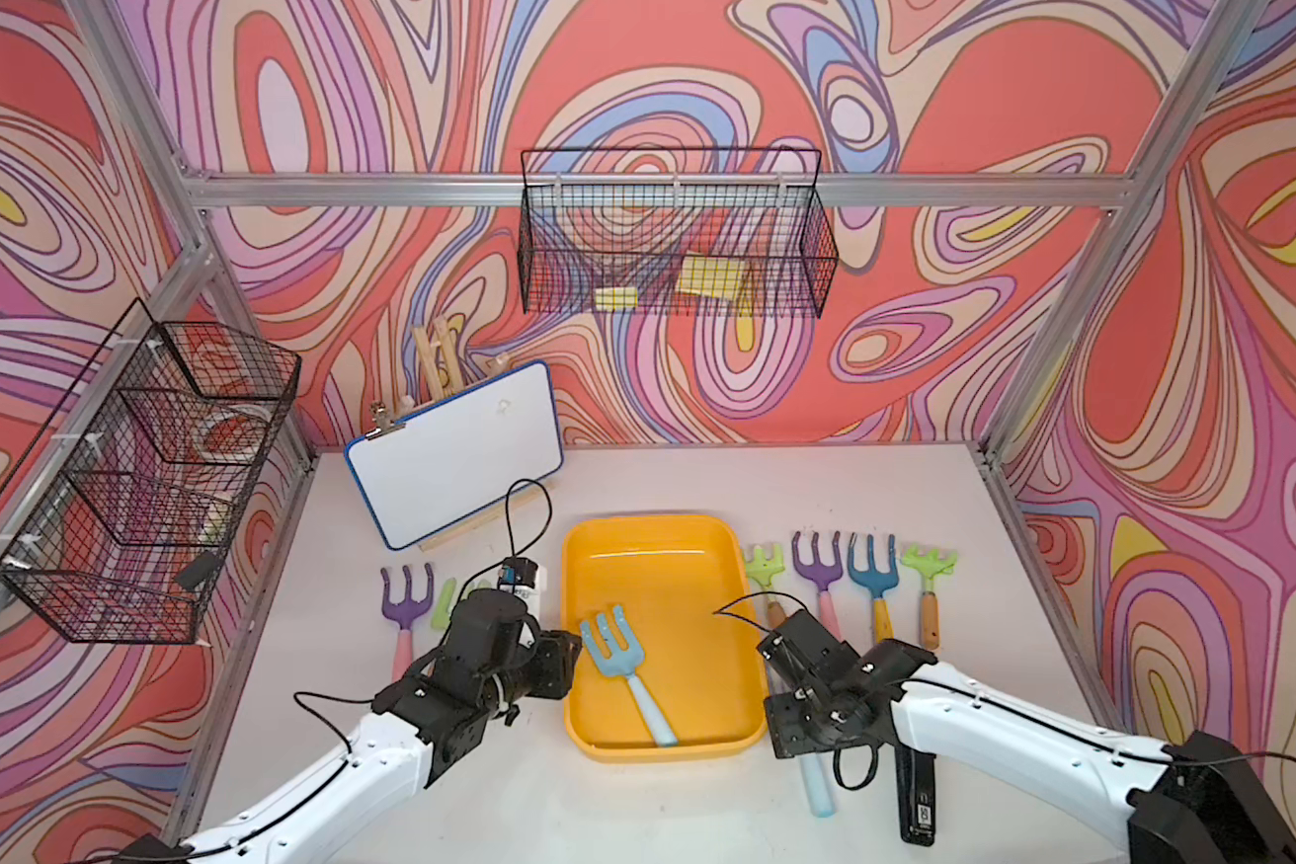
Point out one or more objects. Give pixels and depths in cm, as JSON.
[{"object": "wooden easel stand", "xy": [437, 367], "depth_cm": 92.8}, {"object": "blue framed whiteboard", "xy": [431, 469], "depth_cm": 93.3}]
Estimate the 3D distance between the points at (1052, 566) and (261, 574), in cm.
122.5
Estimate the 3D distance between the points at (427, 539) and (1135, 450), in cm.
96.1
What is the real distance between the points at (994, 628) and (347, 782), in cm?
86.7
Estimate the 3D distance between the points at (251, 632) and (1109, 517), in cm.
122.0
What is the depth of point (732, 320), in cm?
109.1
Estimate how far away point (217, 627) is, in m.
1.017
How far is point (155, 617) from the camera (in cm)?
66.9
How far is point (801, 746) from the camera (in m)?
0.764
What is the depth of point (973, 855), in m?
0.822
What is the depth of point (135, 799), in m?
0.842
